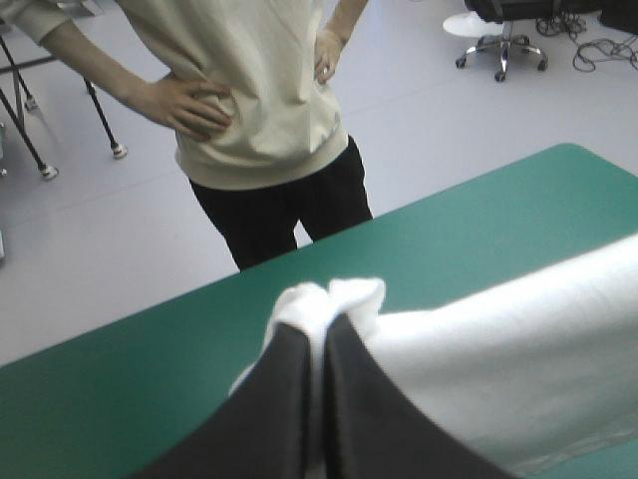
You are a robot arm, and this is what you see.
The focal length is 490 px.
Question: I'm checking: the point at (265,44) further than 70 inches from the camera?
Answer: nope

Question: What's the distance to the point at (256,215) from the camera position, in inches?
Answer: 38.2 inches

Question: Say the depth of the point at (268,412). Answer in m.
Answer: 0.074 metres

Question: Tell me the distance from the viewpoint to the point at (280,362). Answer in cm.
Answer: 9.0 centimetres

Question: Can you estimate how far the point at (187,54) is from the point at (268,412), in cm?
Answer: 73.5 centimetres

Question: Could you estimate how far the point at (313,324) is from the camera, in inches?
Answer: 4.2 inches

